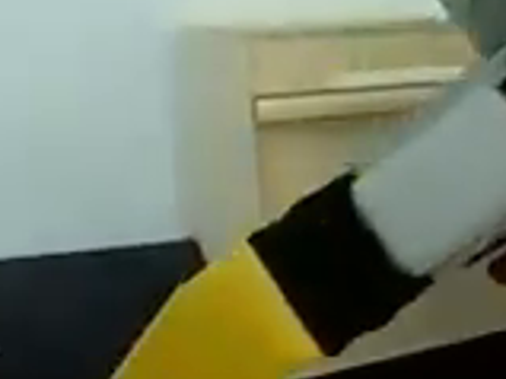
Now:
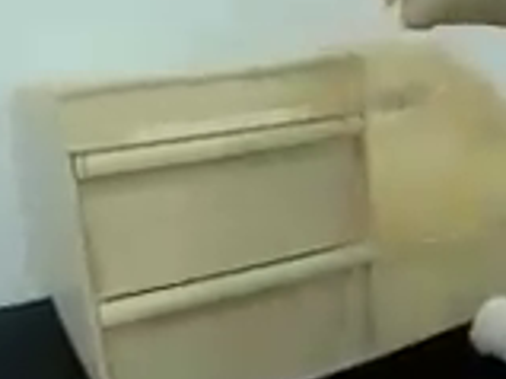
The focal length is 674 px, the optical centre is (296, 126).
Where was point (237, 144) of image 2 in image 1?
[420, 98]
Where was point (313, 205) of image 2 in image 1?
hidden
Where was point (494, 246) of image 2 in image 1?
out of view
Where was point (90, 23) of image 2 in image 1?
out of view
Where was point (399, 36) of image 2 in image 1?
out of view
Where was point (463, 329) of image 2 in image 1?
out of view
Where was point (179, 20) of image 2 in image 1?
out of view
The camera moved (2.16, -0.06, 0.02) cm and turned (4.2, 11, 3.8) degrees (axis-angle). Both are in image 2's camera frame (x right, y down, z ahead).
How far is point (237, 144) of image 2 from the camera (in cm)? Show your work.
In image 1: (420, 98)
Lens distortion: small
Corrected for the turn = (420, 98) rotated by (-4.2, -11, -3.8) degrees = (289, 144)
Disparity in x = 289 - 237 = 52 px
Pixels from centre = 289 - 296 = -7 px
Depth = (focal length * move right - pixels from centre * move ahead) / disparity = (674 * 2.16 - (-7) * 0.02) / 52 = (1455.84 - (-0.14)) / 52 = 1455.98 / 52 = 28.0 cm
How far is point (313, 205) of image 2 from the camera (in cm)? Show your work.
In image 1: hidden, so can't triangulate
Depth: about 29.3 cm
